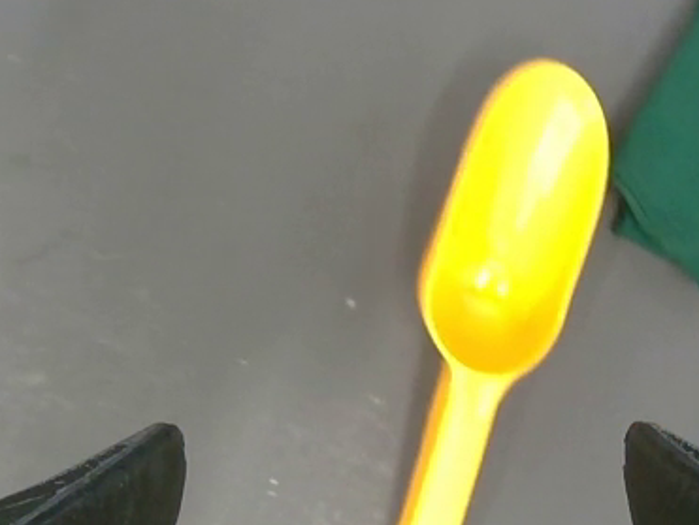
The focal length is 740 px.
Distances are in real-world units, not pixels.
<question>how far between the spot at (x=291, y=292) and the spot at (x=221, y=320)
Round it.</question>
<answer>~3 centimeters</answer>
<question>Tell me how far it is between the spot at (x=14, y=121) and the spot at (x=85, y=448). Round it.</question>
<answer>~13 centimeters</answer>
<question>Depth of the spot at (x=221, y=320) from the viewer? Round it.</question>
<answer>~31 centimeters</answer>
